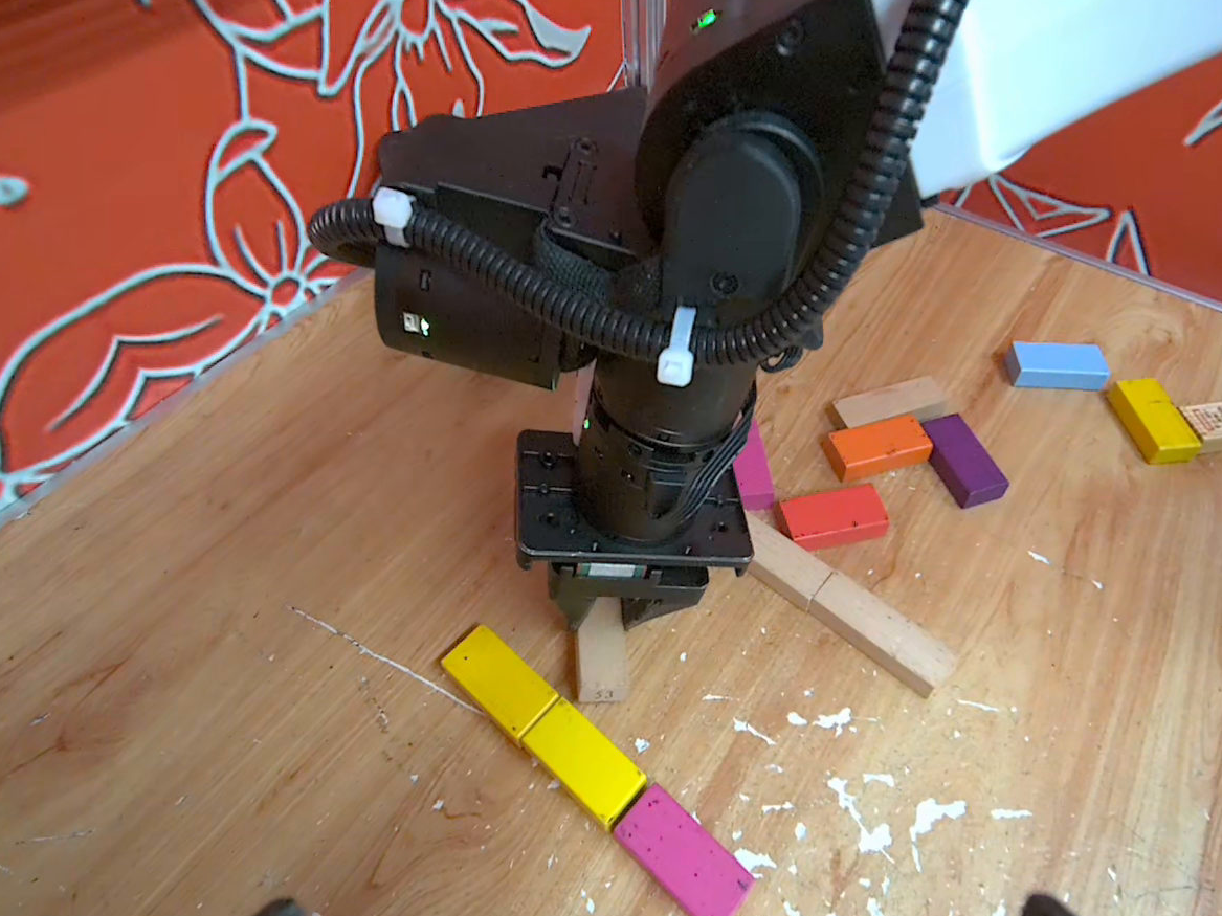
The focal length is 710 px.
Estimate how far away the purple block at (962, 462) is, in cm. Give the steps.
Actual size: about 6.4 cm
Opposite edges: (931, 418), (989, 501)
Apparent size = sqrt((989 - 931)^2 + (501 - 418)^2) = 101 px
Depth = focal length * actual size / apparent size = 710 * 6.4 / 101 = 45.0 cm
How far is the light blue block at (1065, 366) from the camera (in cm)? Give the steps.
Actual size: about 7.0 cm
Opposite edges: (1005, 364), (1109, 368)
Apparent size = sqrt((1109 - 1005)^2 + (368 - 364)^2) = 104 px
Depth = focal length * actual size / apparent size = 710 * 7.0 / 104 = 47.8 cm
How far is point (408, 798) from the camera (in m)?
0.34
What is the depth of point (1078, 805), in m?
0.34
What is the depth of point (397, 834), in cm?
33.1
